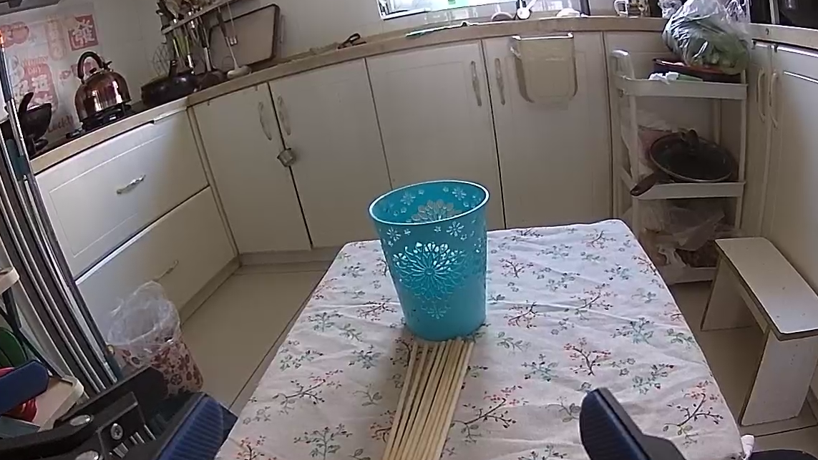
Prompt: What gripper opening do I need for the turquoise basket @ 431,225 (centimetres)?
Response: about 11.0 cm

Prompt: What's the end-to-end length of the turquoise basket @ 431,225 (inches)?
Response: about 7.7 in

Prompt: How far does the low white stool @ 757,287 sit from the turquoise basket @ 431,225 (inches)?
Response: about 29.7 in

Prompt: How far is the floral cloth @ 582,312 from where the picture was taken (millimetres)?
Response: about 506 mm

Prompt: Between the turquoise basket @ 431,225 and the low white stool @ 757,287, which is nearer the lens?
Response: the turquoise basket

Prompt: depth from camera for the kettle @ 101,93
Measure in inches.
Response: about 50.7 in

